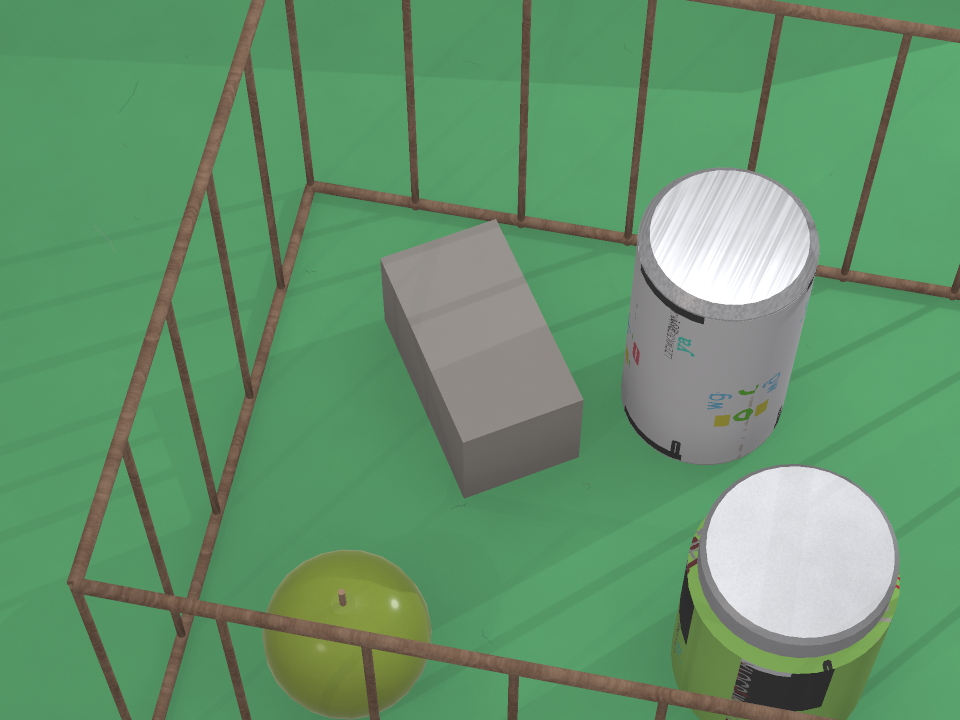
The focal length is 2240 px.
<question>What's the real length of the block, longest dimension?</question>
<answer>4 inches</answer>
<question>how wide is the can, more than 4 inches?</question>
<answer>Nope</answer>
